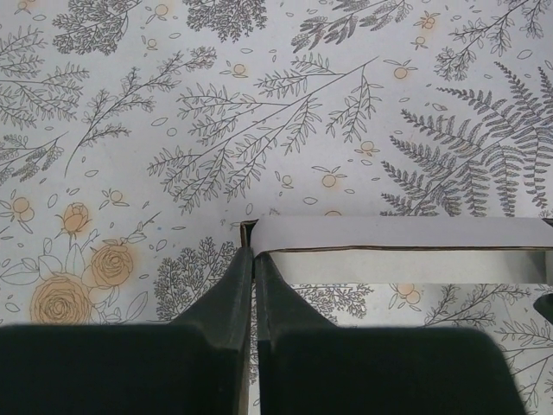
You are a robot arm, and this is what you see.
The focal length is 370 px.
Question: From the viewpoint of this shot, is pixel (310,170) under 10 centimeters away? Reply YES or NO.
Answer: NO

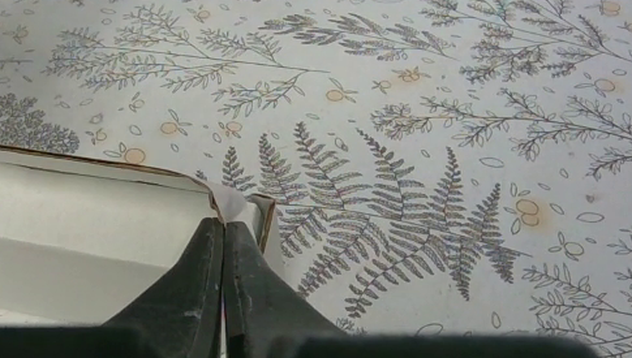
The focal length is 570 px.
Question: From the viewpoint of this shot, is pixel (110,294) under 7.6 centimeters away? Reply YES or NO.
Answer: NO

